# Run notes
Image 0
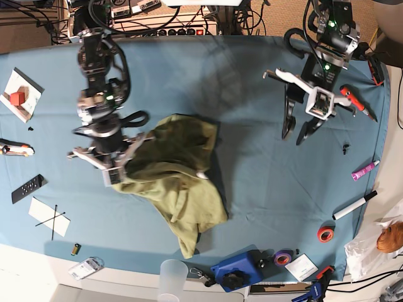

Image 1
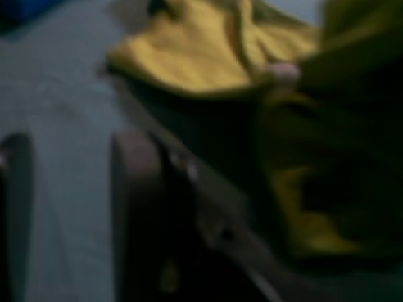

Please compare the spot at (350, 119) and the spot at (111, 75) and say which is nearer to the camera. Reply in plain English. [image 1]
The spot at (350, 119) is in front.
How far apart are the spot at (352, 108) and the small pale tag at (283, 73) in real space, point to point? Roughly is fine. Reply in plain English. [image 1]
About 5 cm.
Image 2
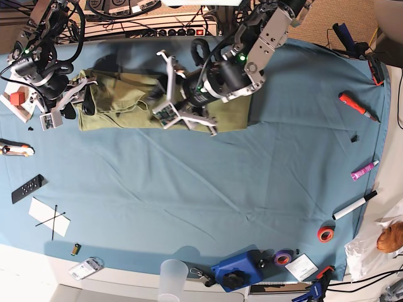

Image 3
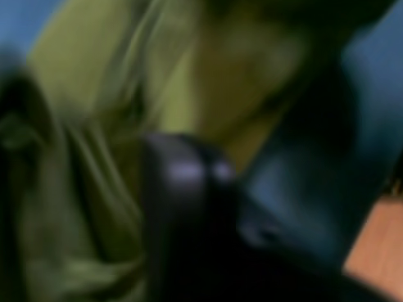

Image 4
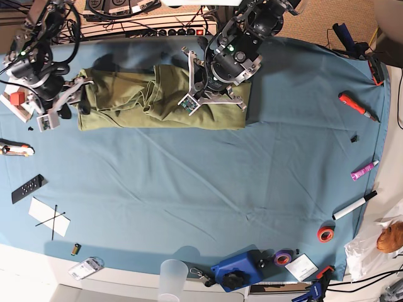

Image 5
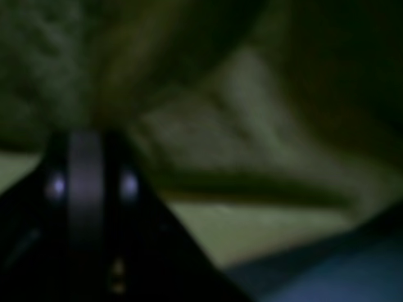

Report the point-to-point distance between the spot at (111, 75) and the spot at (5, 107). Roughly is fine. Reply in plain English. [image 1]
Best guess: 10 cm.
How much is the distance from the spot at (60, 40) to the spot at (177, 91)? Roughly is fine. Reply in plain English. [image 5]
Close to 3 cm.
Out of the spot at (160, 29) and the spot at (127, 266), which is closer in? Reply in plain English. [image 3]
The spot at (127, 266) is in front.
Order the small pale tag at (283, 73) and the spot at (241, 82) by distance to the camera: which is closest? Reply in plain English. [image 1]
The small pale tag at (283, 73), it seems.
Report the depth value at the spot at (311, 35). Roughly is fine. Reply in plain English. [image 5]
About 12 cm.
